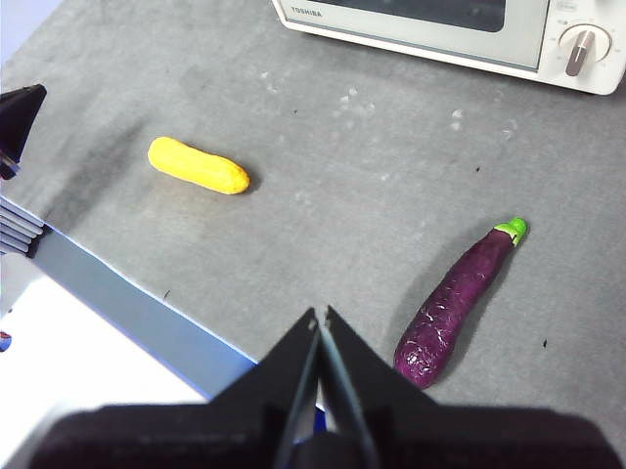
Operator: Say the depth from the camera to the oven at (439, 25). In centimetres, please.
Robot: 41.4cm.
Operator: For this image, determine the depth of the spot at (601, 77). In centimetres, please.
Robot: 36.8cm.
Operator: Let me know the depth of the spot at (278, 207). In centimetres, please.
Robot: 45.9cm.
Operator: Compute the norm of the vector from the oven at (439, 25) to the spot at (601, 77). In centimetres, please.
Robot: 14.6cm.
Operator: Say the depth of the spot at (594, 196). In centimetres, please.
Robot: 37.4cm.
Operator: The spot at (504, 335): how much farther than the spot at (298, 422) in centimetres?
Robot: 25.8cm.
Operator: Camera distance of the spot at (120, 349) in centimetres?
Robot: 44.7cm.
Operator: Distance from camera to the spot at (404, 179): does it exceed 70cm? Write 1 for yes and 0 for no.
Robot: 0
